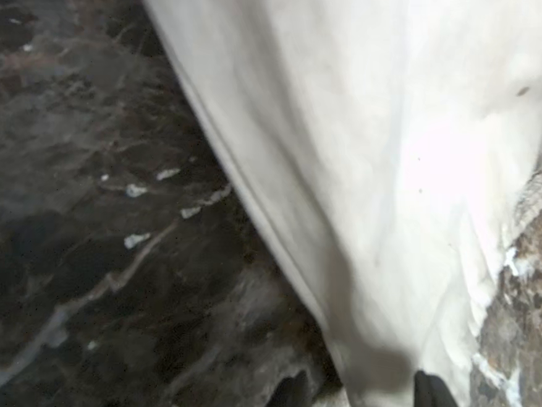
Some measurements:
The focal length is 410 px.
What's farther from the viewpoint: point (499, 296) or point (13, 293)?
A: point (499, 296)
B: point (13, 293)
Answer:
A
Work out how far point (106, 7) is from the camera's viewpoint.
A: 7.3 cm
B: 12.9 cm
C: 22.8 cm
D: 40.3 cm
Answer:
B
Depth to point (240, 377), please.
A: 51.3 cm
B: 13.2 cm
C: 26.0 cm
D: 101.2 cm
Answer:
B
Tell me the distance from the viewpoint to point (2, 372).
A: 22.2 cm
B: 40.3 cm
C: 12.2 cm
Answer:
C
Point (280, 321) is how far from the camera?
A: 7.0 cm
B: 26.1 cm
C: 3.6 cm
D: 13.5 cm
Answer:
D
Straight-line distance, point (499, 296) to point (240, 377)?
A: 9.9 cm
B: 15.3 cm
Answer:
A
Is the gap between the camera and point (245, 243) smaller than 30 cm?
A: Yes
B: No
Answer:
A
